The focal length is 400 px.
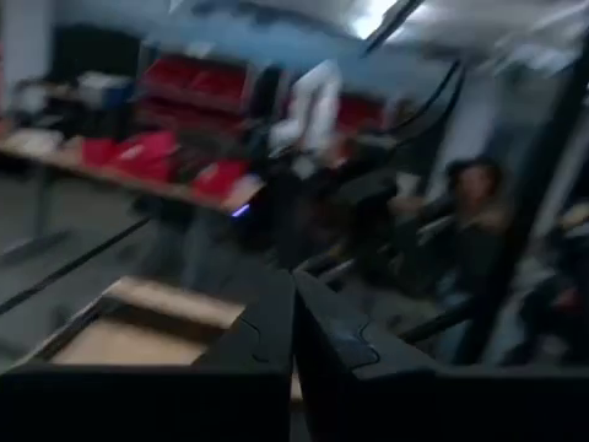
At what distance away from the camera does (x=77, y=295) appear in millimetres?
2372

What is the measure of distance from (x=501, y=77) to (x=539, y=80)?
0.415 m

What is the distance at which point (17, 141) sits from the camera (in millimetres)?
2403

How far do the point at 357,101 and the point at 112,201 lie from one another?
9.960 feet

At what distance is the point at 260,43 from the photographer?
4.643 m

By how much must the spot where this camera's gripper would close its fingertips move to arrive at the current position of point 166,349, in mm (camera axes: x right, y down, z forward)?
(-250, 229, 638)

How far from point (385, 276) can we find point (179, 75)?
4593mm

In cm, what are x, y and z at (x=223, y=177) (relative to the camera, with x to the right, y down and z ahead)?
(-41.1, -25.1, 227.1)

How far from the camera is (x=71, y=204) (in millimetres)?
3872

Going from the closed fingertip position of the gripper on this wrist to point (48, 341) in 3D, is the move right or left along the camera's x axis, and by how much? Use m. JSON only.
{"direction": "left", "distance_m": 0.435}

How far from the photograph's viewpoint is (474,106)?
466.7 cm

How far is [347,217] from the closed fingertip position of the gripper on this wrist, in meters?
0.392

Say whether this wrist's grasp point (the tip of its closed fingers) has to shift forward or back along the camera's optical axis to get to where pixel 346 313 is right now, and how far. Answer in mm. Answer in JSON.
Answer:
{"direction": "back", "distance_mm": 30}

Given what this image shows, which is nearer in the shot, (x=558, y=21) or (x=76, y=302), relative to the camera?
(x=76, y=302)

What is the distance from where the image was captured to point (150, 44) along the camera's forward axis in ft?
14.994

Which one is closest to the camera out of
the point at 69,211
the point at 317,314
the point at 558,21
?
the point at 317,314

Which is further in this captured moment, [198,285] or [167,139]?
[198,285]

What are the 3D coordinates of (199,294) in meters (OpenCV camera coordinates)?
(-0.667, 0.509, 2.719)

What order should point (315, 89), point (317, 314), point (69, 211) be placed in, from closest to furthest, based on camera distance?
point (317, 314) → point (315, 89) → point (69, 211)

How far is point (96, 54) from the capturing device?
4.603 m

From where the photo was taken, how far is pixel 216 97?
14.618ft

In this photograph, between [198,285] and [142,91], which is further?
[142,91]

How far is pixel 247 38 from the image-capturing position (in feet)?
15.214

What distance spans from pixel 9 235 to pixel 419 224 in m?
3.376

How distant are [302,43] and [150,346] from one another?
4.555 meters

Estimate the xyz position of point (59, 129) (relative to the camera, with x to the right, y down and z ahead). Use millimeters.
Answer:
(-1606, -625, 2578)

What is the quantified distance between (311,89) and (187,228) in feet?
4.237
